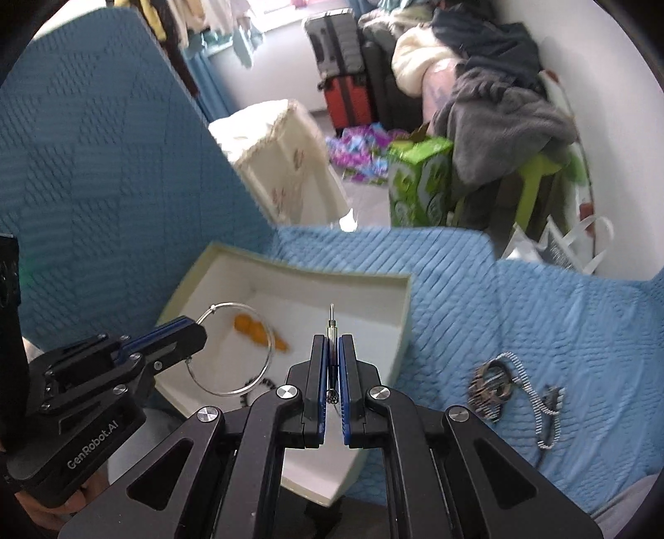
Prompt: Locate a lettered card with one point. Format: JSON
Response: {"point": null}

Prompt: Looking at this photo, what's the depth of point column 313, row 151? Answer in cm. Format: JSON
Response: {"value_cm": 63.4}

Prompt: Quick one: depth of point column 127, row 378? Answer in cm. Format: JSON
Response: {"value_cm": 8.4}

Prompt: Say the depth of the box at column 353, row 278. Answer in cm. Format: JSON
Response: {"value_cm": 20.8}

